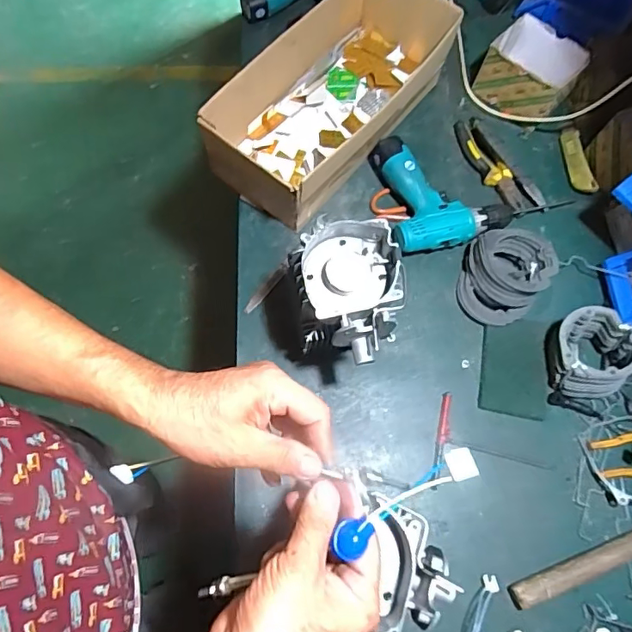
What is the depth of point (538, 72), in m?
0.827
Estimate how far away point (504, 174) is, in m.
0.834
